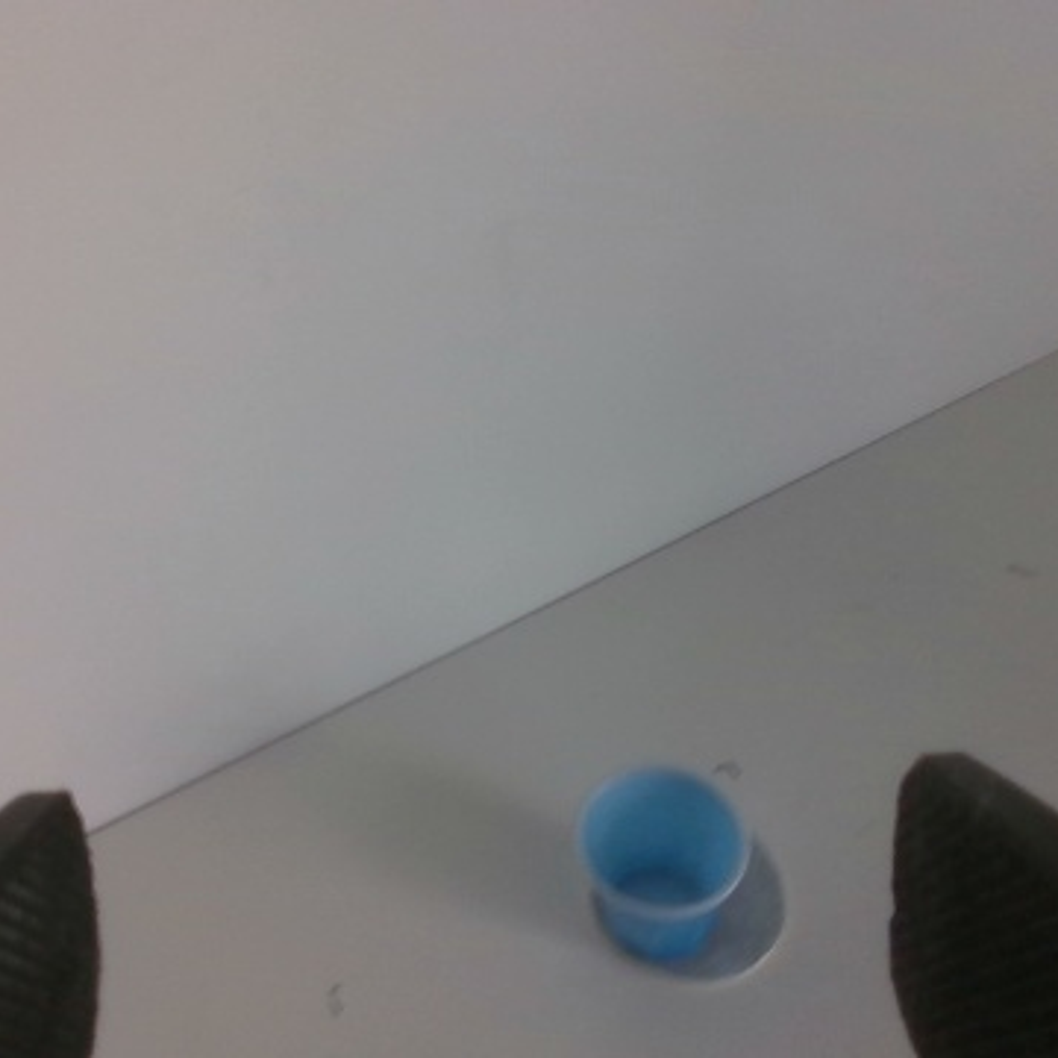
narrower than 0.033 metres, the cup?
No.
